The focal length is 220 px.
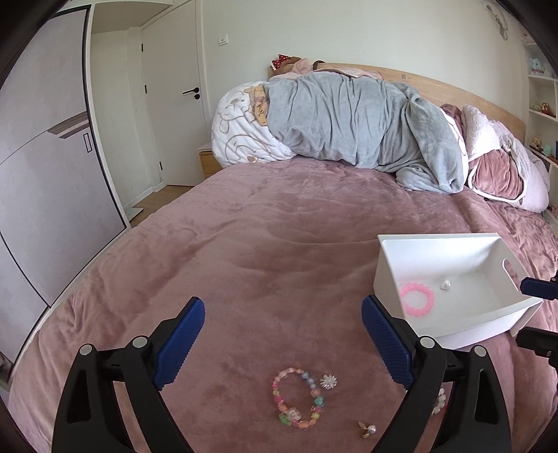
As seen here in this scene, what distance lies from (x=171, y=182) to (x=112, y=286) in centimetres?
222.6

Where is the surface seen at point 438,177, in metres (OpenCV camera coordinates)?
(0.535, -0.214, 0.561)

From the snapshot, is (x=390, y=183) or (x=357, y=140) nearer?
(x=390, y=183)

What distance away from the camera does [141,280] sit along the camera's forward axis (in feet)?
1.09

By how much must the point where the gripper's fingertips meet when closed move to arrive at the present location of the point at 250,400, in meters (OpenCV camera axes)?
(-0.037, 0.159, 0.075)

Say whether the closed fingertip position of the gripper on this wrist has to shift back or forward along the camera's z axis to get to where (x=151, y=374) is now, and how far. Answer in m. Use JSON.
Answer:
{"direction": "back", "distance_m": 0.075}

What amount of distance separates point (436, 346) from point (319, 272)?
0.33m

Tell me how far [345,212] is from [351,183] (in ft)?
0.68

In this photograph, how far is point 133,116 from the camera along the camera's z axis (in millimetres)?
1555

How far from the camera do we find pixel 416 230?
45.4cm

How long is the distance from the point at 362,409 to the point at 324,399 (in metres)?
0.05

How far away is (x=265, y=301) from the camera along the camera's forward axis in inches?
13.01

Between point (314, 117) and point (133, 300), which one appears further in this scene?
point (314, 117)

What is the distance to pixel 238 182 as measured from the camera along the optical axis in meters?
0.67

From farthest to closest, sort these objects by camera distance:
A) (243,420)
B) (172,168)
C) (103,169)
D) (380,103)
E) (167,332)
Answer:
(172,168), (103,169), (380,103), (243,420), (167,332)

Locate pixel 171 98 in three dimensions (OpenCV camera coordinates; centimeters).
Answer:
(-104.9, -135.3, 150.6)

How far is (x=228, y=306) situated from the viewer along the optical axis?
0.32 metres

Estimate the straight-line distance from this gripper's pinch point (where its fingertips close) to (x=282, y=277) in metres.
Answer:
0.25

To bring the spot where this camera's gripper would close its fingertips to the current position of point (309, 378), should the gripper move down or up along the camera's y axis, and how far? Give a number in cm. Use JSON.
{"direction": "down", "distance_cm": 13.9}

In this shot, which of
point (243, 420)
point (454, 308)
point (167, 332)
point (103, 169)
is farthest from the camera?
point (103, 169)

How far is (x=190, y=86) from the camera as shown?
1.39m

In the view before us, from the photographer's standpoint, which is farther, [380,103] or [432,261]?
[380,103]

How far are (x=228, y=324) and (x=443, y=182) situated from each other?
30.34 inches

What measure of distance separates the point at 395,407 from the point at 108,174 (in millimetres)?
1806

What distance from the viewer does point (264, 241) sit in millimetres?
451

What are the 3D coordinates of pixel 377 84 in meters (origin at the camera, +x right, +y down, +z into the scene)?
(0.408, -0.663, 0.664)

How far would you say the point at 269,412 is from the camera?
0.19 m
